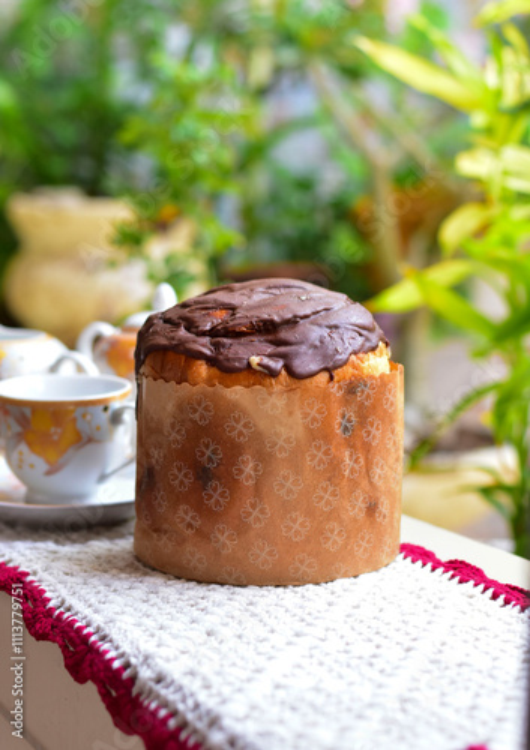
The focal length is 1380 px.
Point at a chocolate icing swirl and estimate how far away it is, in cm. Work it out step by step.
Location: (265, 327)
Edges: (138, 333), (379, 327)
Size in the image = sqrt((379 - 138)^2 + (333 - 327)^2) = 241 px
Actual size ≈ 12.4 cm
Distance from the camera = focal length * actual size / size in the image = 1380 * 12.4 / 241 = 71.0 cm
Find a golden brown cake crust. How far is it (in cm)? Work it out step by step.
Location: (251, 378)
Edges: (140, 372), (389, 369)
Size in the image = sqrt((389 - 140)^2 + (372 - 369)^2) = 249 px
Actual size ≈ 12.7 cm
Distance from the camera = focal length * actual size / size in the image = 1380 * 12.7 / 249 = 70.4 cm
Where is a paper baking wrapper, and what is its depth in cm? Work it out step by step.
Location: (271, 479)
Edges: (138, 488), (400, 473)
Size in the image = sqrt((400 - 138)^2 + (488 - 473)^2) = 262 px
Actual size ≈ 13.2 cm
Distance from the camera = focal length * actual size / size in the image = 1380 * 13.2 / 262 = 69.5 cm
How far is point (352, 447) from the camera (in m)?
0.697
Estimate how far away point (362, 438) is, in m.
0.701
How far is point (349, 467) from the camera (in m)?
0.697
